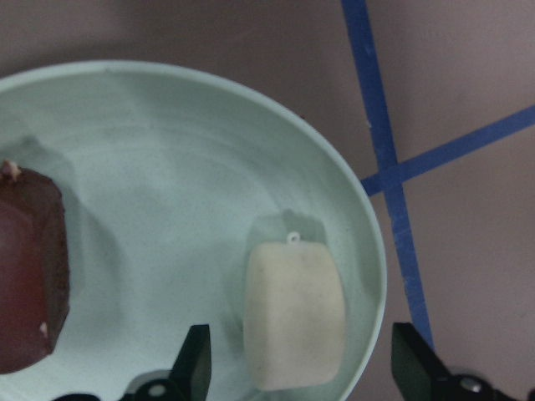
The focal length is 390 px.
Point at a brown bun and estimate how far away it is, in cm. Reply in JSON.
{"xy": [29, 268], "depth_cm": 11.5}
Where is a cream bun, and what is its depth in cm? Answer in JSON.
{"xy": [293, 316], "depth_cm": 14.7}
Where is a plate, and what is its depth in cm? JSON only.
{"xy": [167, 149], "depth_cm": 14.7}
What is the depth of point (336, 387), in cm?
18.7
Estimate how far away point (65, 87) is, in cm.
11.6
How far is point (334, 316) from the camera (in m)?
0.151
